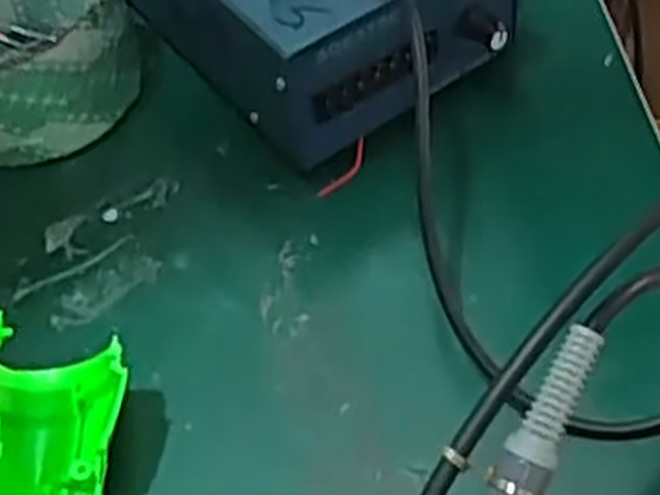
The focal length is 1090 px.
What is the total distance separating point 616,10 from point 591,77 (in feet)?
0.533

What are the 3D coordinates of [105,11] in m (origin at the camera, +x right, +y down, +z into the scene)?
(-0.087, -0.093, 0.441)

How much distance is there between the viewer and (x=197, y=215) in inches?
17.15

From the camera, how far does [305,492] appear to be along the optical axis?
36.4cm

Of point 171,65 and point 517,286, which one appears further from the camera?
point 171,65

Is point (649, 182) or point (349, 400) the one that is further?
point (649, 182)

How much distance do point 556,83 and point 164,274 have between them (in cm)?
18.2

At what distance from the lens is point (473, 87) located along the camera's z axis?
461 millimetres

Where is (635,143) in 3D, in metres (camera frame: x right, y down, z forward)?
(0.130, -0.044, 0.452)

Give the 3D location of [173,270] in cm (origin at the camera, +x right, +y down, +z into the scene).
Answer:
(-5.7, 0.8, 42.3)

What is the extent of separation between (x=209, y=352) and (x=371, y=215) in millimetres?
80

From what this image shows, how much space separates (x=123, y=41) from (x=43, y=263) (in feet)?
0.315

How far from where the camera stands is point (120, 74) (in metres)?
0.461

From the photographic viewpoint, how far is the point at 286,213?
0.432 metres

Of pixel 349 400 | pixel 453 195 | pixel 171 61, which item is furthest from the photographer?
pixel 171 61

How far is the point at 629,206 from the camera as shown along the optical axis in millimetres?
447

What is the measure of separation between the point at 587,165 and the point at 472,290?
0.090 meters

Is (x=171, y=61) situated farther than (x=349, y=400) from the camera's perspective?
Yes

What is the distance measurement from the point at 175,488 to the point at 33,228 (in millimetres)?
129

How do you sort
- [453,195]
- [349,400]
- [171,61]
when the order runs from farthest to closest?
[171,61], [453,195], [349,400]

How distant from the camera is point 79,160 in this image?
1.523 ft

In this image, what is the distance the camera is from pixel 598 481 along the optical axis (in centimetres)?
35.3

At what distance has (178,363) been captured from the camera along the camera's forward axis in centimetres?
39.9
